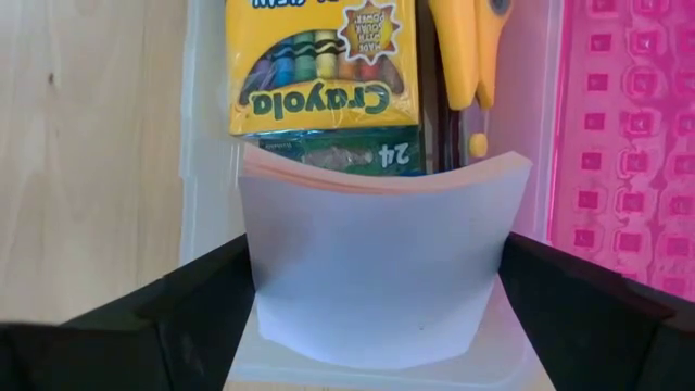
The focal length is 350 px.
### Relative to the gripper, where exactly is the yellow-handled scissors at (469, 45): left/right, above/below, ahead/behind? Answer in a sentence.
Seen from the gripper's frame, the fingertips reach the yellow-handled scissors at (469, 45) by moving 3.5 centimeters right, 6.3 centimeters up and 4.3 centimeters forward.

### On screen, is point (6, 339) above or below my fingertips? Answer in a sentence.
Point (6, 339) appears below the fingertips in the 2D image.

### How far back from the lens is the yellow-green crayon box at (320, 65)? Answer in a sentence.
In this image, the depth of the yellow-green crayon box at (320, 65) is roughly 12.2 centimeters.

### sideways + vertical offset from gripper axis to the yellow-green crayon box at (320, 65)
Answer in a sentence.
Along its own axes, the gripper should go toward the yellow-green crayon box at (320, 65) by 1.9 centimeters left and 5.5 centimeters up.

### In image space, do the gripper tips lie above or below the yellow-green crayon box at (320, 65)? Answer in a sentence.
In the picture, the gripper tips are below the yellow-green crayon box at (320, 65).

